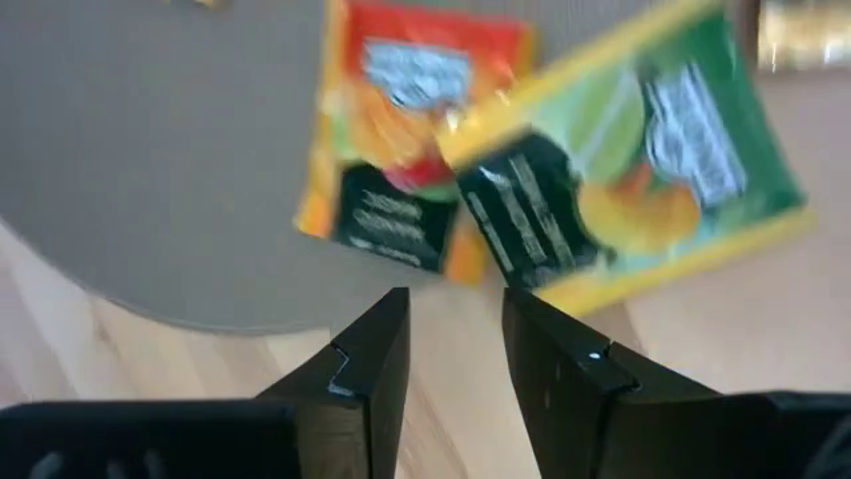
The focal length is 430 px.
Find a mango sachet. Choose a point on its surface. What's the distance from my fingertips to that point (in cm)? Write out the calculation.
Where the fingertips would meet: pixel (466, 312), depth ≈ 10.9 cm
Mango sachet: pixel (628, 184), depth ≈ 11.1 cm
Ahead = object depth − fingertip depth = 11.1 − 10.9 = 0.2 cm
Right of the fingertips ≈ 4.2 cm
Down from the fingertips ≈ -3.2 cm
Total distance = √(ahead² + right² + down²) = √(0.2² + 4.2² + (-3.2)²) = 5.3 cm
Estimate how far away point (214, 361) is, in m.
0.179
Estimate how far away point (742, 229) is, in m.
0.105
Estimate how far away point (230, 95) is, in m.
0.149
